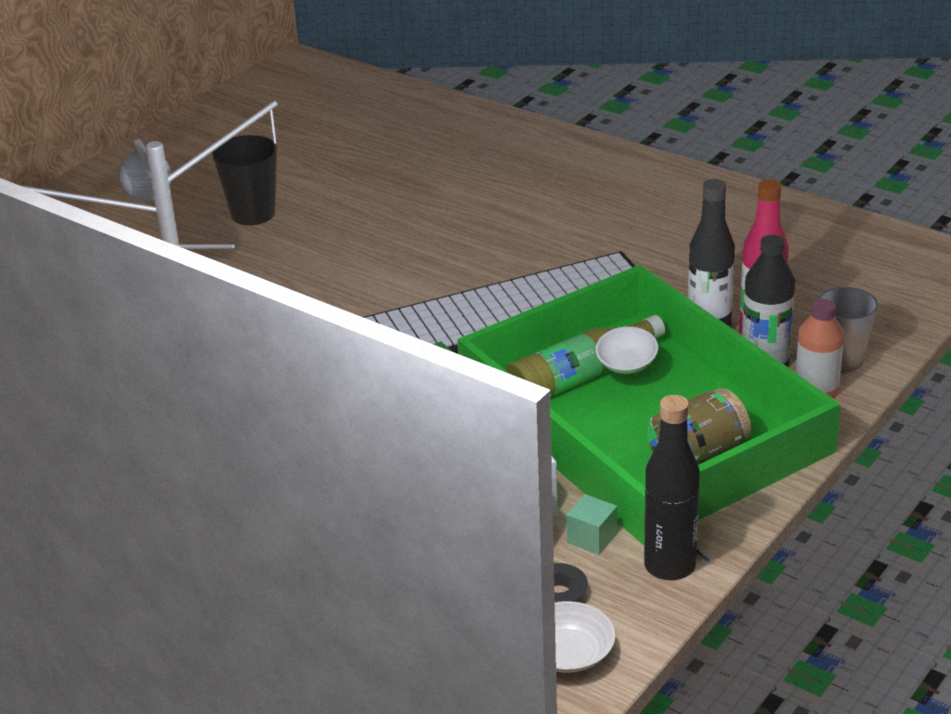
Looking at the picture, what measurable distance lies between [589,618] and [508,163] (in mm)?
1071

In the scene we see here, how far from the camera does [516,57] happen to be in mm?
4603

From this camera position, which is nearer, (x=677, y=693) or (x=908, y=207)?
(x=677, y=693)

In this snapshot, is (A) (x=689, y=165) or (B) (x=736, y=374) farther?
(A) (x=689, y=165)

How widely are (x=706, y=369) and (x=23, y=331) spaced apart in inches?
36.04

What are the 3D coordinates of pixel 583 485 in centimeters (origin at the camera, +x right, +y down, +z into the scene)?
(13.2, 15.7, 216.0)

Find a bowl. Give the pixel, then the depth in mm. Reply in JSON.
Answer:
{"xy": [627, 350], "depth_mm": 2326}

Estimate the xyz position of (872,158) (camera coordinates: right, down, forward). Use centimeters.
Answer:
(92.7, -46.3, 414.1)

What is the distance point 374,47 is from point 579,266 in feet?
7.199

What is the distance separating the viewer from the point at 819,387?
7.484 ft

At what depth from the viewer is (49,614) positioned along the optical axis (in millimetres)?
2204

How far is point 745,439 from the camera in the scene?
7.163 ft

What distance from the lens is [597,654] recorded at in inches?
76.02

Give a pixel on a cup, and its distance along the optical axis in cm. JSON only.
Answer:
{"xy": [853, 322], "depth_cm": 228.8}

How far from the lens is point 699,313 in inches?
92.19

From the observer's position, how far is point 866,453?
3251mm

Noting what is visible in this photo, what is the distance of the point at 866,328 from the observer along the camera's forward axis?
2.304 meters

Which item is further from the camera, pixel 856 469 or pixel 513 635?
pixel 856 469

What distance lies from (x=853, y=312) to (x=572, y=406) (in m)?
0.399
